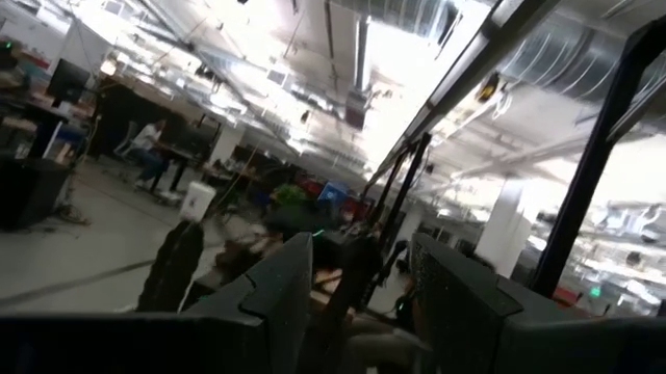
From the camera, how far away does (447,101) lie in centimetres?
245.5

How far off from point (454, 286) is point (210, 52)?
589.9cm

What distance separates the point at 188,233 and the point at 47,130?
4.129 m

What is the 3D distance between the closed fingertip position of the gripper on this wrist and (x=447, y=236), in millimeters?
5712

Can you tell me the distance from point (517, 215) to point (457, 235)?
3.459 ft

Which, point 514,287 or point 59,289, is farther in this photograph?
point 59,289

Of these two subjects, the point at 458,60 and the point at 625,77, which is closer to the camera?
the point at 625,77

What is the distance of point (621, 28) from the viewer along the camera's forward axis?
6.785 feet

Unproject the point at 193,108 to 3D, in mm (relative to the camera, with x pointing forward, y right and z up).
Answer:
(5715, -2421, 1386)

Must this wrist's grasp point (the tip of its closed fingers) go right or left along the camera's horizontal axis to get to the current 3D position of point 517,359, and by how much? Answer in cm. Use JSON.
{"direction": "right", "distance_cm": 2.0}

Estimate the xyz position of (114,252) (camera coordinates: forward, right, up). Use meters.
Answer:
(3.312, -2.184, -0.628)

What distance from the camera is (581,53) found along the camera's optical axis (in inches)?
81.83

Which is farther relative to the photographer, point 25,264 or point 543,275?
point 25,264

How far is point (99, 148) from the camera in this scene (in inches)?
218.55

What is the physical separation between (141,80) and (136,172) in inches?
60.85

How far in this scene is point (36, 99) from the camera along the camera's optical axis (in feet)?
11.570

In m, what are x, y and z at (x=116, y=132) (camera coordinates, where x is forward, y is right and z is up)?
(5.576, -3.659, 0.959)

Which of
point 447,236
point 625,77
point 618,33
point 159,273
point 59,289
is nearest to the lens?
point 159,273

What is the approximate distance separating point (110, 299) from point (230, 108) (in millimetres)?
3922

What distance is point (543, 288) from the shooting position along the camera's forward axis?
0.674 metres

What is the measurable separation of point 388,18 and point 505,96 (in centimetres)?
165.5

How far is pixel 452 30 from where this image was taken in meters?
2.313

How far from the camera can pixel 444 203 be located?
18.137ft

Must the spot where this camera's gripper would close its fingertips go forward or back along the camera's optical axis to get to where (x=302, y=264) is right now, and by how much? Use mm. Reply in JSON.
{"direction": "back", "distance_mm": 27}

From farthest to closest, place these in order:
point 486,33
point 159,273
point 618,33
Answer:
point 618,33
point 486,33
point 159,273

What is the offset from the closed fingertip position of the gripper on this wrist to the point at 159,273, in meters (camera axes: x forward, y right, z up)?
(0.458, -0.308, -0.124)

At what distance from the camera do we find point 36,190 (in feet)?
9.825
